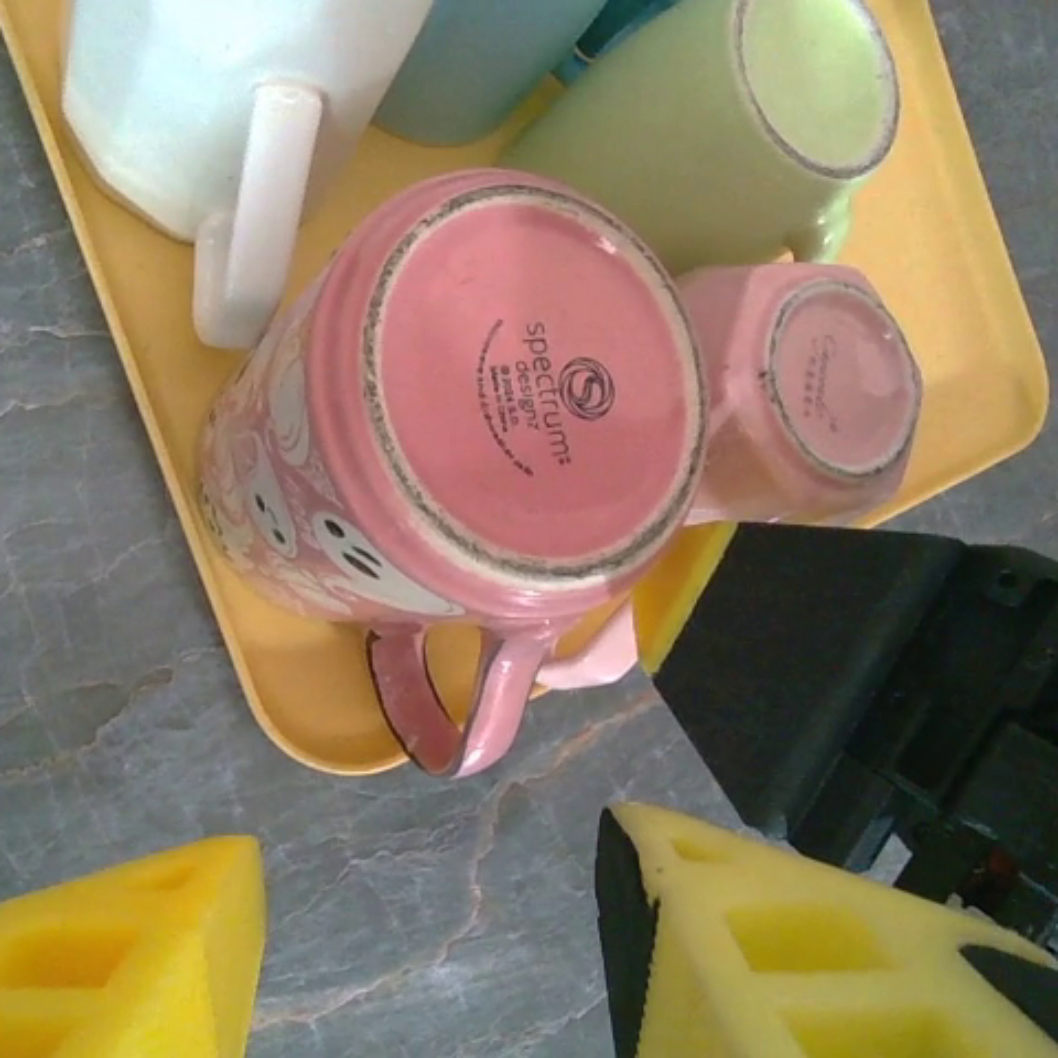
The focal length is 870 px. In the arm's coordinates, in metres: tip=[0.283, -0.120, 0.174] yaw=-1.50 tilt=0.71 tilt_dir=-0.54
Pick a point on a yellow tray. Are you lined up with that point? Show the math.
Yellow tray: pixel (929, 247)
Going straight down, the gripper lands at: (177, 717)
Offset right in the picture ~ 0.320 m
Offset up in the picture ~ 0.187 m
Picture right, in the arm's axes = (cos(yaw), sin(yaw)) = (cos(-1.50), sin(-1.50)) = (0.071, -0.997)
Picture up, in the arm's axes = (-sin(yaw), cos(yaw)) = (0.997, 0.071)
Move = offset right * picture right + offset up * picture up = 0.320 * (0.071, -0.997) + 0.187 * (0.997, 0.071) = (0.209, -0.306) m
New position = tip + move = (0.283, -0.120) + (0.209, -0.306) = (0.492, -0.426) m
Length of the move = sqrt(0.209**2 + (-0.306)**2) = 0.371 m
Lined up (within 0.02 m)? 0.371 >= 0.02, so no
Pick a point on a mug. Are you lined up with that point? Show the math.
Mug: pixel (411, 461)
Going straight down, the gripper lands at: (177, 717)
Offset right in the picture ~ 0.019 m
Offset up in the picture ~ 0.052 m
Picture right, in the arm's axes = (cos(yaw), sin(yaw)) = (cos(-1.50), sin(-1.50)) = (0.071, -0.997)
Picture up, in the arm's axes = (-sin(yaw), cos(yaw)) = (0.997, 0.071)
Move = offset right * picture right + offset up * picture up = 0.019 * (0.071, -0.997) + 0.052 * (0.997, 0.071) = (0.053, -0.015) m
New position = tip + move = (0.283, -0.120) + (0.053, -0.015) = (0.336, -0.135) m
Length of the move = sqrt(0.053**2 + (-0.015)**2) = 0.055 m
Lined up (within 0.02 m)? 0.055 >= 0.02, so no
